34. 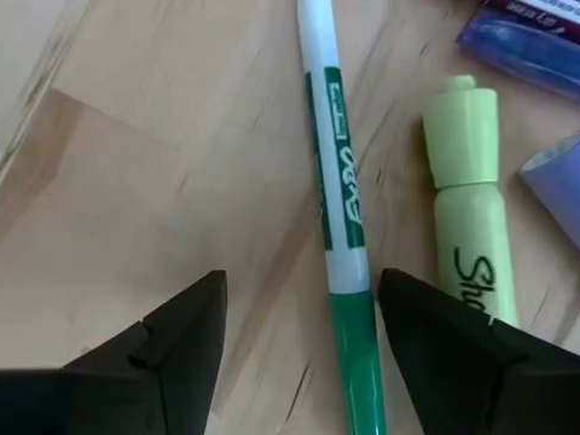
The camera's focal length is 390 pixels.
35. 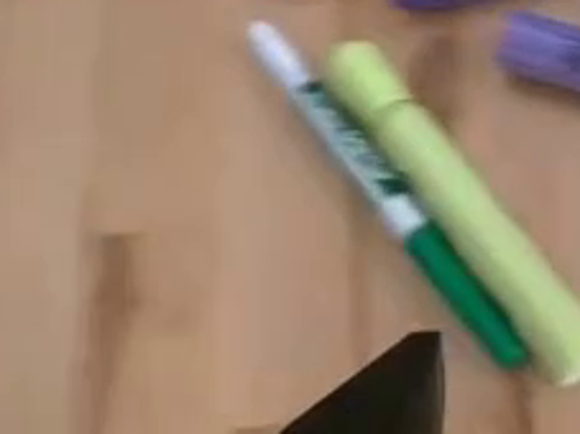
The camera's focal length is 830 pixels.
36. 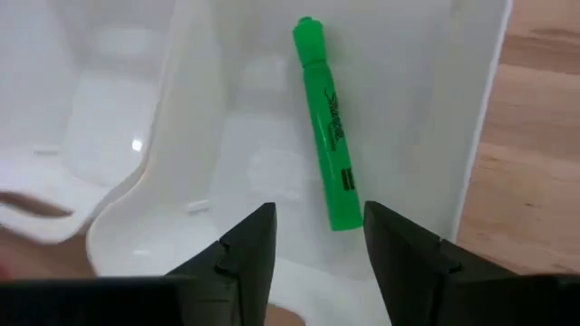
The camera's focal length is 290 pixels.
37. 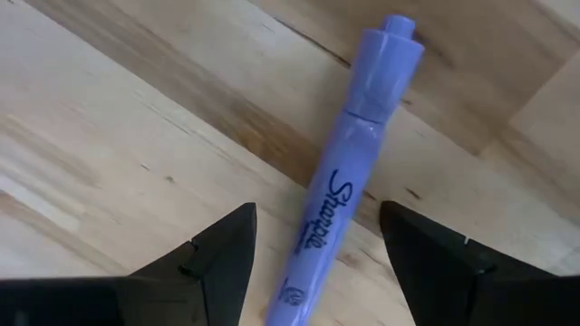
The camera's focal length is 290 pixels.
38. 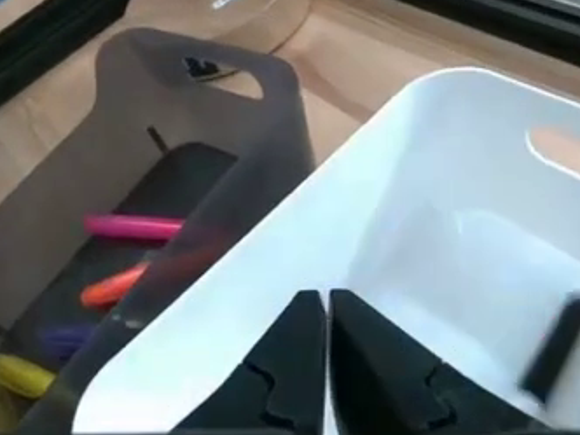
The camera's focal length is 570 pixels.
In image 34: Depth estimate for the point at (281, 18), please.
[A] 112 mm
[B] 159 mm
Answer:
[A] 112 mm
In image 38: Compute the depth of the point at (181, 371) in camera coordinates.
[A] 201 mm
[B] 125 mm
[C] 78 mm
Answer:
[A] 201 mm
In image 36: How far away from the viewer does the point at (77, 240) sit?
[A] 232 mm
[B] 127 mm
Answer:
[A] 232 mm
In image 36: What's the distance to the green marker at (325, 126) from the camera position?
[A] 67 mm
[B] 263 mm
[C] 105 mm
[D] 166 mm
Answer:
[D] 166 mm
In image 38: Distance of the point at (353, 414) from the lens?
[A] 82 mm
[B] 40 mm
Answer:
[A] 82 mm
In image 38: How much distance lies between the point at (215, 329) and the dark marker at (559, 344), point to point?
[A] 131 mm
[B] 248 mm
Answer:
[A] 131 mm
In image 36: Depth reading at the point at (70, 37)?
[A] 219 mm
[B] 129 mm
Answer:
[A] 219 mm
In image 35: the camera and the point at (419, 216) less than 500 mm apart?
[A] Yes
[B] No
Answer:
[A] Yes
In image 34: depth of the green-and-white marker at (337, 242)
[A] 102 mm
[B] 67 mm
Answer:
[A] 102 mm
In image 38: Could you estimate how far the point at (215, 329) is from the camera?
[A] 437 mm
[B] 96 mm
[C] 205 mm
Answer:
[C] 205 mm
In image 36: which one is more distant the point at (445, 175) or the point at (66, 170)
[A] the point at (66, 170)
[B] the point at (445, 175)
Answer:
[A] the point at (66, 170)
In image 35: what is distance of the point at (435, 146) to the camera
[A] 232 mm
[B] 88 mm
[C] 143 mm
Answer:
[A] 232 mm
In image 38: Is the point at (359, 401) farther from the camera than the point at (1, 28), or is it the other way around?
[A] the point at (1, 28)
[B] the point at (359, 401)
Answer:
[A] the point at (1, 28)
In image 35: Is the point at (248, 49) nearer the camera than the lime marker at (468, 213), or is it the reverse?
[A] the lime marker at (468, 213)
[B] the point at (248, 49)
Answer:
[A] the lime marker at (468, 213)
